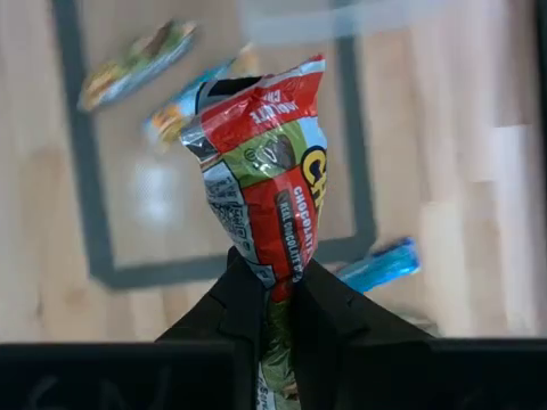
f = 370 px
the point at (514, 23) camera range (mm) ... 408
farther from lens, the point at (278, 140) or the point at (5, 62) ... point at (5, 62)
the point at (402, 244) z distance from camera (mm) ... 398
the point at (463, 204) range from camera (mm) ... 409
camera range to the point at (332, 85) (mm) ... 382
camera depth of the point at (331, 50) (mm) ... 380
